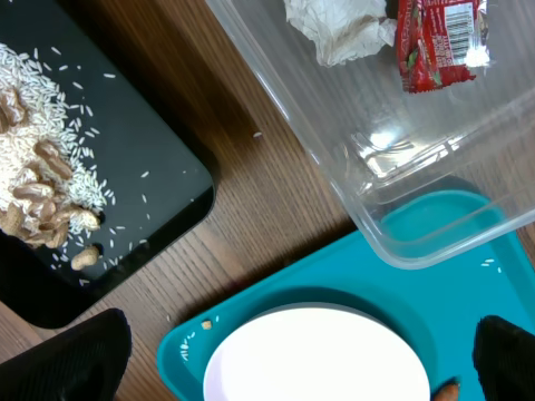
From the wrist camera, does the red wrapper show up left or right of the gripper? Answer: right
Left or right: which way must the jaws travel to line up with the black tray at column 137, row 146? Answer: left
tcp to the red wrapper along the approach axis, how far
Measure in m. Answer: 0.148
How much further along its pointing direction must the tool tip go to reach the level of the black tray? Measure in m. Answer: 0.173
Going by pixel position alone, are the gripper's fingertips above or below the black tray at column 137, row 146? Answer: below
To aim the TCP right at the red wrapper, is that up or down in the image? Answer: up
